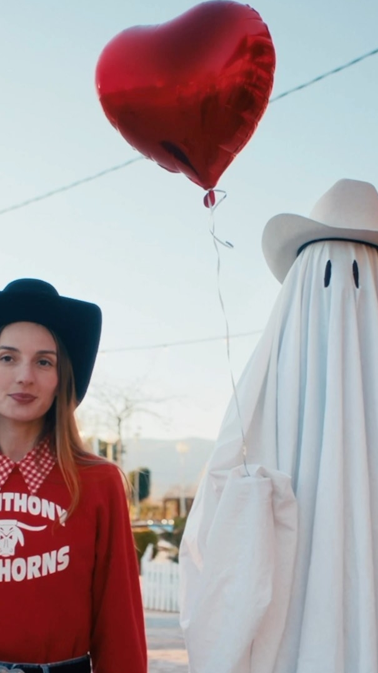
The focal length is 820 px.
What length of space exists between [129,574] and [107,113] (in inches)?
53.1

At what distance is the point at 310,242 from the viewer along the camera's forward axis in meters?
2.73

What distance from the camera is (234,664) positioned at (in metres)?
2.13

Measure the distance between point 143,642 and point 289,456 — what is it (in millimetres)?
652

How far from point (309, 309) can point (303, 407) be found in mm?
325

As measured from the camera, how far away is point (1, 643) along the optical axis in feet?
6.53

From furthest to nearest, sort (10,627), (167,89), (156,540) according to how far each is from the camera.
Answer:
(156,540) > (167,89) > (10,627)

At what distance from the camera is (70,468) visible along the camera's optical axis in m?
2.23

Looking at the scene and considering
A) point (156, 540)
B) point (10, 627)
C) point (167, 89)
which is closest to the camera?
point (10, 627)

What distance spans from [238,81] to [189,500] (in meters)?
35.6

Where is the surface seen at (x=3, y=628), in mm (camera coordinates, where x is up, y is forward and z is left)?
(-712, 1997, 453)

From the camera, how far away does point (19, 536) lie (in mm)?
2105

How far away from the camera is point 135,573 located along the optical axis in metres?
2.25

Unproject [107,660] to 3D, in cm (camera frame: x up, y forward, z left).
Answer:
(-84, 214, 21)

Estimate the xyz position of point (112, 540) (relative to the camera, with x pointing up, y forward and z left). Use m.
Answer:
(-0.55, 2.20, 0.20)

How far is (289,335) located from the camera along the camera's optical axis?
256 centimetres

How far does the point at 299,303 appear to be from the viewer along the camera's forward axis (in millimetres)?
2598

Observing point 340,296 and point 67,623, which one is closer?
point 67,623

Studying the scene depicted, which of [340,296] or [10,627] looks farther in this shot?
[340,296]

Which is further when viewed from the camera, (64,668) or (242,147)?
(242,147)

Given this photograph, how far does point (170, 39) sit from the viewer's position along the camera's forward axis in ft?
7.85

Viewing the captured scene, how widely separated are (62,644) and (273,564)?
0.59 m

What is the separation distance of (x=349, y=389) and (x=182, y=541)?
27.0 inches
